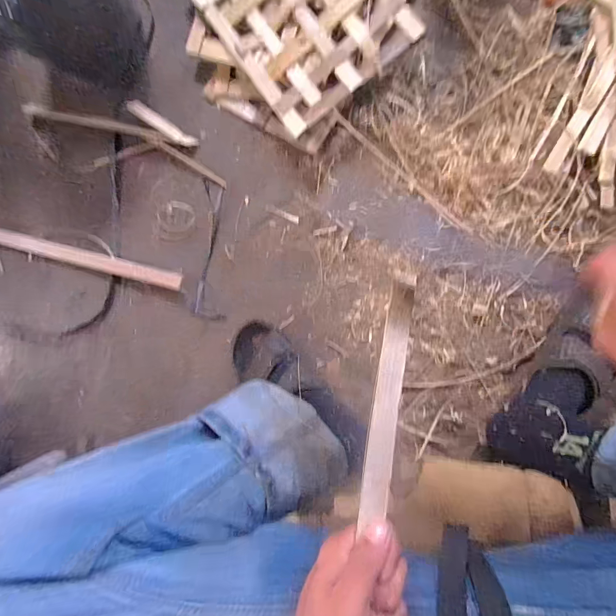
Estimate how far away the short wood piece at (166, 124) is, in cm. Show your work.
Edges: (126, 101), (195, 147)
True size: about 13.6 cm
Size in the image = sqrt((195 - 126)^2 + (147 - 101)^2) = 83 px
Focal length: about 370 px
Distance from the camera = focal length * true size / size in the image = 370 * 13.6 / 83 = 60.6 cm
